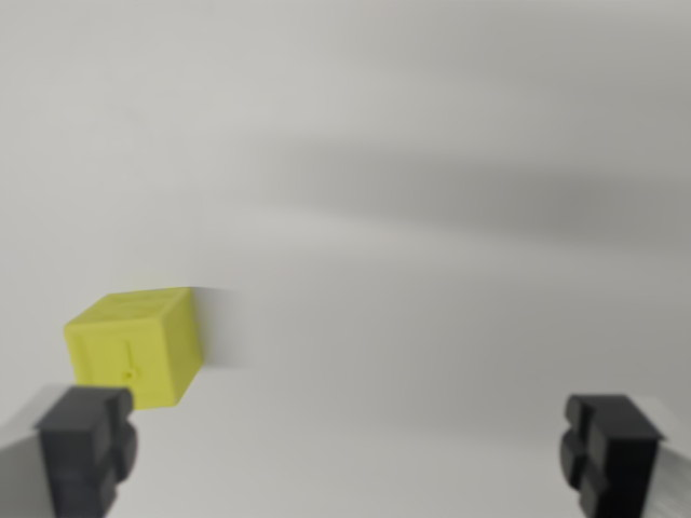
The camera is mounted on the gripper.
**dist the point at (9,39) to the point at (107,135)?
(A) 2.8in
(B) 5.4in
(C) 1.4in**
A

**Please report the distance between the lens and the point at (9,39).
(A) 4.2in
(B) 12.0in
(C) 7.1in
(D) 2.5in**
B

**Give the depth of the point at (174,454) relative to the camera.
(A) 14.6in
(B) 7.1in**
A

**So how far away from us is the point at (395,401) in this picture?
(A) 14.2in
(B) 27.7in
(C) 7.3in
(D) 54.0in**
A

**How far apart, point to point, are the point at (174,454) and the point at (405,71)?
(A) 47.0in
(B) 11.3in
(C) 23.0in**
B

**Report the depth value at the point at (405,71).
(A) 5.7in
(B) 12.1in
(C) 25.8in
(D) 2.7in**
B

